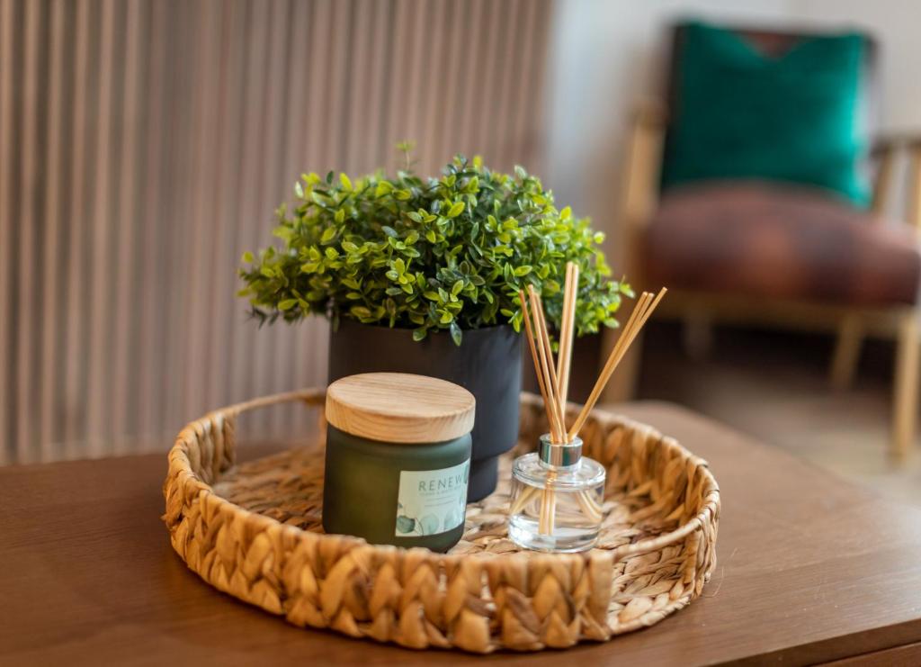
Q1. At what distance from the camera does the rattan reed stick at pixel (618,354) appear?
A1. about 41.4in

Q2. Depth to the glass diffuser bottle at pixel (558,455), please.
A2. about 41.5in

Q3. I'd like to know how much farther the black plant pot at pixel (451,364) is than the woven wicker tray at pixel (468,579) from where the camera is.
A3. about 6.9in

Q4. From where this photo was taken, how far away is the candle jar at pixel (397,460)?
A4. about 38.9in

